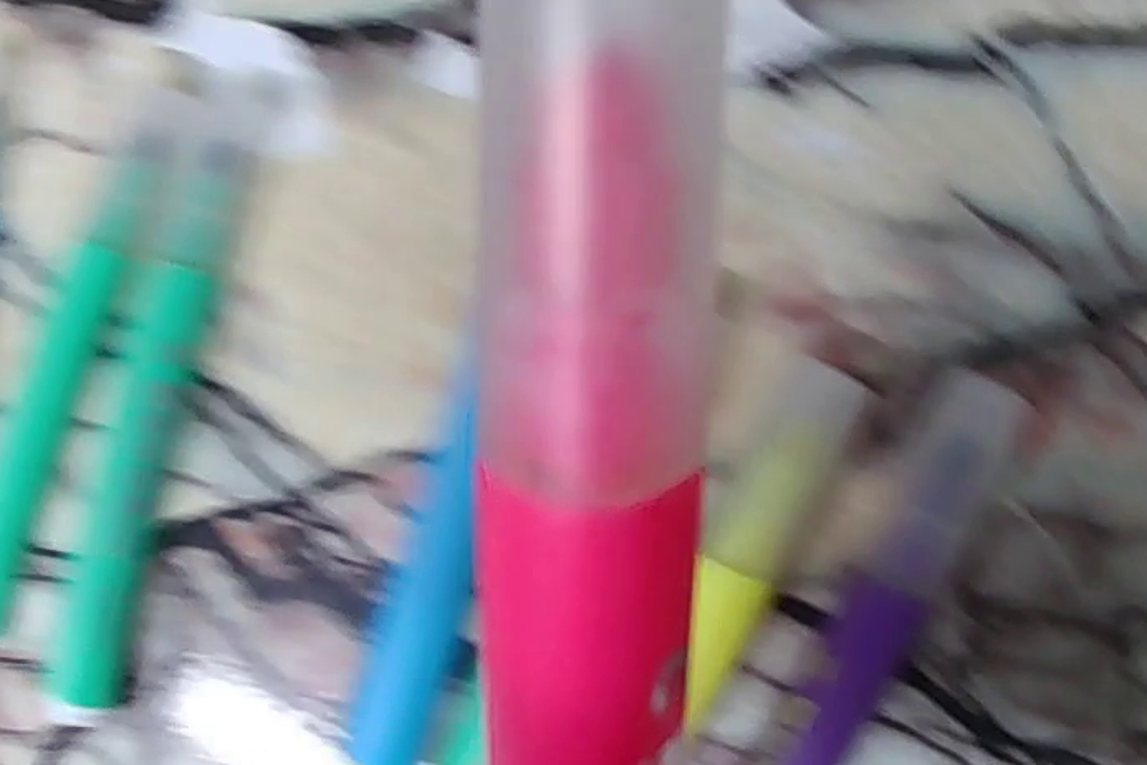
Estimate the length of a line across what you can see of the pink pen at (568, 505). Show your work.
Real size ≈ 1.4 cm
Endpoints: (476, 501), (698, 511)
Size in the image = √((698 - 476)² + (511 - 501)²) = 222 px
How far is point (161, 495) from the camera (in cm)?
20.8
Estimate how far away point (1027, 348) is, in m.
0.177
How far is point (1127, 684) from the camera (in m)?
0.163
